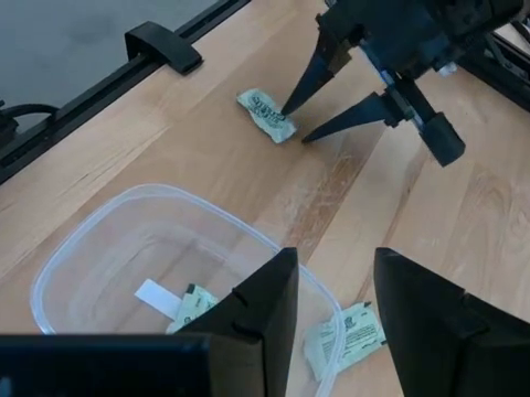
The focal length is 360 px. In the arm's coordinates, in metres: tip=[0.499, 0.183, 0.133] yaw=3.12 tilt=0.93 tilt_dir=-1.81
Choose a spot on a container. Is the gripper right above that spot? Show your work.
Container: pixel (159, 236)
Going straight down, the gripper lands at: (258, 336)
Offset right in the picture: about -0.067 m
Offset up in the picture: about 0.056 m
Picture right, in the arm's axes = (cos(yaw), sin(yaw)) = (cos(3.12), sin(3.12)) = (-1.000, 0.022)
Picture up, in the arm's axes = (-sin(yaw), cos(yaw)) = (-0.022, -1.000)
Move = offset right * picture right + offset up * picture up = -0.067 * (-1.000, 0.022) + 0.056 * (-0.022, -1.000) = (0.066, -0.057) m
Goal = tip + move = (0.499, 0.183) + (0.066, -0.057) = (0.565, 0.126) m
Length of the move = sqrt(0.066^2 + (-0.057)^2) = 0.087 m
Lined up (within 0.02 m)? 0.087 >= 0.02, so no
